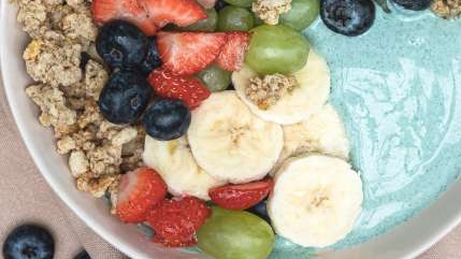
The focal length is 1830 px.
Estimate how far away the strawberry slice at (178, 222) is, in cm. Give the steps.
Edge pixels: (147, 216), (209, 215)
Real size ≈ 2.0 cm
Apparent size = √((209 − 147)² + (216 − 215)²) = 62 px
Distance = focal length × real size ÷ apparent size = 1830 × 2.0 ÷ 62 = 59.0 cm
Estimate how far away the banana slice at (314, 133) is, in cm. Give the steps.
Edge pixels: (283, 137), (348, 137)
Real size ≈ 2.2 cm
Apparent size = 348 − 283 = 65 px
Distance = focal length × real size ÷ apparent size = 1830 × 2.2 ÷ 65 = 61.9 cm
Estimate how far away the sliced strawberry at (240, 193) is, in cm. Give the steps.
Edge pixels: (208, 195), (273, 185)
Real size ≈ 2.1 cm
Apparent size = √((273 − 208)² + (195 − 185)²) = 66 px
Distance = focal length × real size ÷ apparent size = 1830 × 2.1 ÷ 66 = 58.2 cm
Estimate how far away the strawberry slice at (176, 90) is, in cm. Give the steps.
Edge pixels: (149, 74), (207, 98)
Real size ≈ 2.0 cm
Apparent size = √((207 − 149)² + (98 − 74)²) = 63 px
Distance = focal length × real size ÷ apparent size = 1830 × 2.0 ÷ 63 = 58.1 cm
